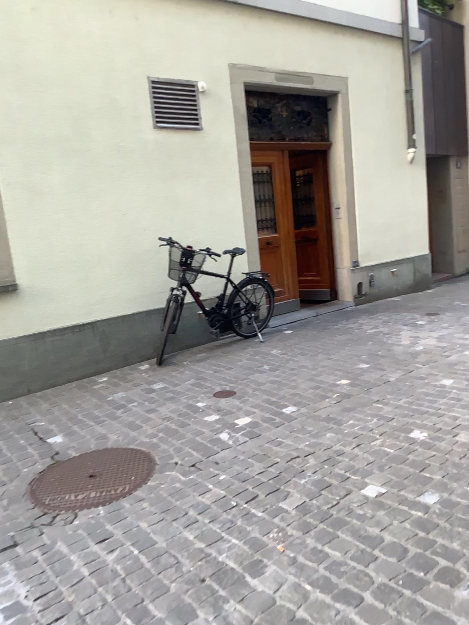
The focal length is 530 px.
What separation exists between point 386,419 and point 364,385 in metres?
0.74

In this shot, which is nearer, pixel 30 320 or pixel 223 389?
pixel 223 389

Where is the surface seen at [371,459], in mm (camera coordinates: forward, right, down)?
(2810, 731, 782)

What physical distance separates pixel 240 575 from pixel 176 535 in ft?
1.42

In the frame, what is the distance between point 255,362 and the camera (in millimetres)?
4912

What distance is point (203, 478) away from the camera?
9.34ft

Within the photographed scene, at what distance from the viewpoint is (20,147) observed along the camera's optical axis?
4.58 m

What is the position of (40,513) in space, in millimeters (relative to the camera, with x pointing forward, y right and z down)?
(2713, -997, 1033)

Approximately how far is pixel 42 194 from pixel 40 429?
2123 mm

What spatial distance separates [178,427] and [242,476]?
3.04ft

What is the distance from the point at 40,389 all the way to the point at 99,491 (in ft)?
6.98

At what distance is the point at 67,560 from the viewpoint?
2.28 meters

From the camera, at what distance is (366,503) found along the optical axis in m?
2.38

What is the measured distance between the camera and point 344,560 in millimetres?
2006

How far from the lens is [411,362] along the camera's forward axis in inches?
176

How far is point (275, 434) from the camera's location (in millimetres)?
3329

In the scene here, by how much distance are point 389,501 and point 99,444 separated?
192cm

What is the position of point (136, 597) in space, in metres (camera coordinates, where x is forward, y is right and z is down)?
(1.98, -0.36, 1.07)

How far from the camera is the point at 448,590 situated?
5.82 ft
